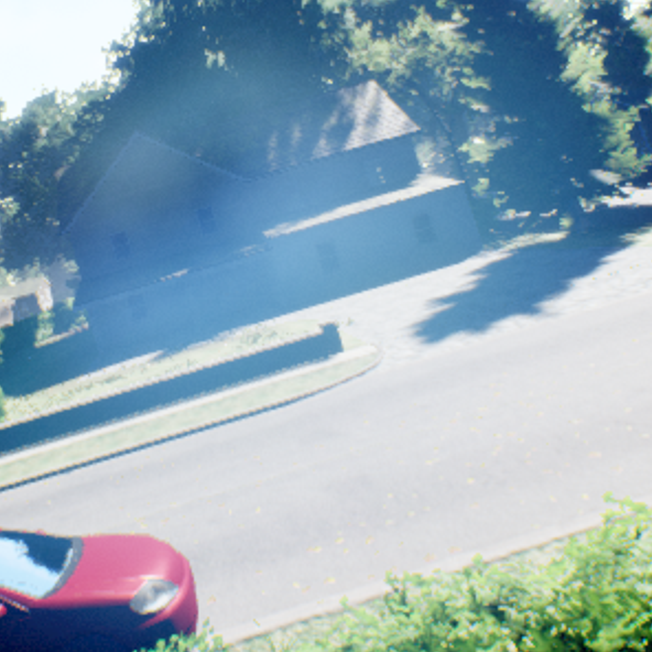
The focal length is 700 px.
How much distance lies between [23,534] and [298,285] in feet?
90.2

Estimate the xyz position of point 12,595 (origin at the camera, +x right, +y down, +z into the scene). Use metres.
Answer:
(-2.99, 2.51, 6.86)

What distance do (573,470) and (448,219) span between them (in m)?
27.5

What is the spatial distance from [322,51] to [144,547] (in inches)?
1962

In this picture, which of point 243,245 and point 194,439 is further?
point 243,245

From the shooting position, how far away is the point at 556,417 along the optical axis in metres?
11.8

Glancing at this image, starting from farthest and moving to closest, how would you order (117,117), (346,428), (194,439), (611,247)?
(117,117) > (611,247) > (194,439) > (346,428)

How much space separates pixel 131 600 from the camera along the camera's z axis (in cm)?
703

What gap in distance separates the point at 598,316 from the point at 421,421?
6.32 metres

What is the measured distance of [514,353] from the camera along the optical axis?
626 inches

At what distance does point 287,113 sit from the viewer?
4317 cm

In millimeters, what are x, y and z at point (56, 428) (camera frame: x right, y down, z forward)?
(-7339, 2738, 19001)

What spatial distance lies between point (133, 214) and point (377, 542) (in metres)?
32.0

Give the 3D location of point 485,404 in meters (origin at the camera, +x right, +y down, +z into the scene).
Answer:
(2.59, 1.19, 13.17)

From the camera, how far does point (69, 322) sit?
62704 mm

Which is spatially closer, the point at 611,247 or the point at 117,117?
the point at 611,247

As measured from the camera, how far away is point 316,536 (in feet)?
32.0

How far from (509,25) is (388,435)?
2398cm

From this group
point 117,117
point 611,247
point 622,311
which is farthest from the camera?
point 117,117

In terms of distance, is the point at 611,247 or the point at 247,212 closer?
the point at 611,247

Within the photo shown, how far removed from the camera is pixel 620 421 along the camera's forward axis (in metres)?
11.1

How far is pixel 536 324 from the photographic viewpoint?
1787 centimetres

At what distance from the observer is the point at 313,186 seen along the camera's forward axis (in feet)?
131
